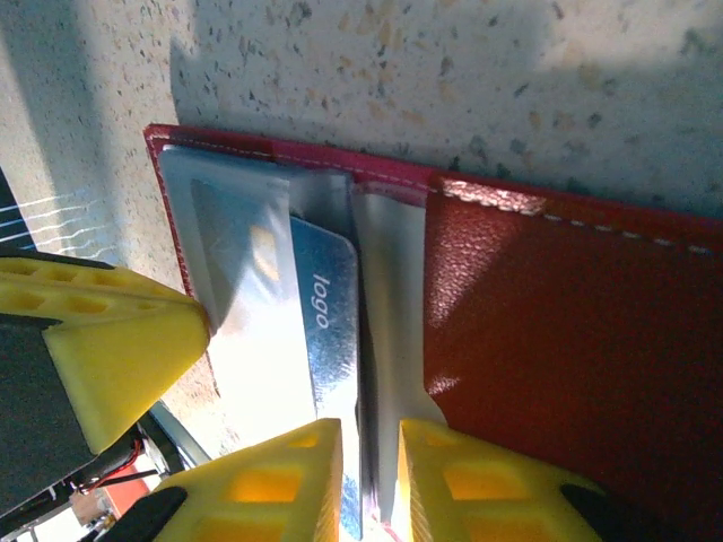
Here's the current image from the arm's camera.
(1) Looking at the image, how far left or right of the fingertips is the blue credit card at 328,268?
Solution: 0.8 centimetres to the left.
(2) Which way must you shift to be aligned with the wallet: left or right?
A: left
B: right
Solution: B: right
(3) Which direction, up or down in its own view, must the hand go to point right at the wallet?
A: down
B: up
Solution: B: up
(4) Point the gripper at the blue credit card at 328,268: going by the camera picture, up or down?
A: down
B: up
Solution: B: up
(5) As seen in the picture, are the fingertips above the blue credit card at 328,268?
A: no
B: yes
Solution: A: no
